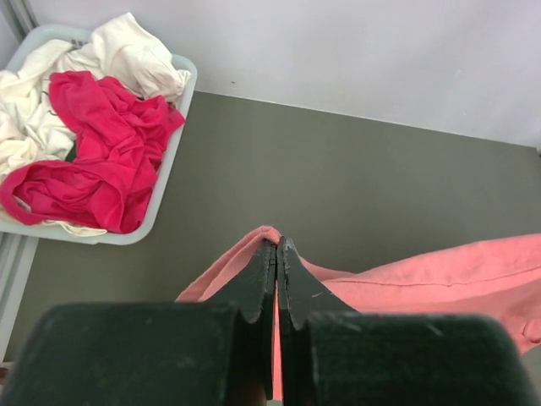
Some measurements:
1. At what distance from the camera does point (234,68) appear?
63.1 centimetres
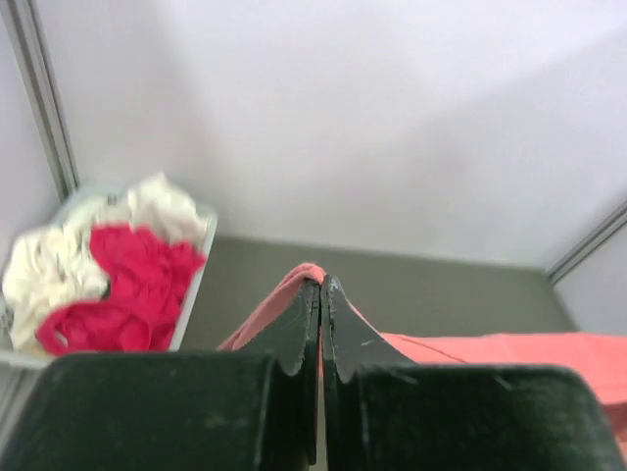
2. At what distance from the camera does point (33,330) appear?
51.3 centimetres
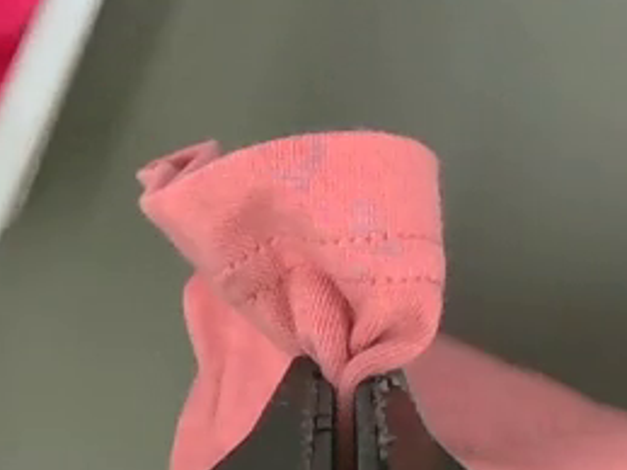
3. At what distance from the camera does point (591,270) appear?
33.9 centimetres
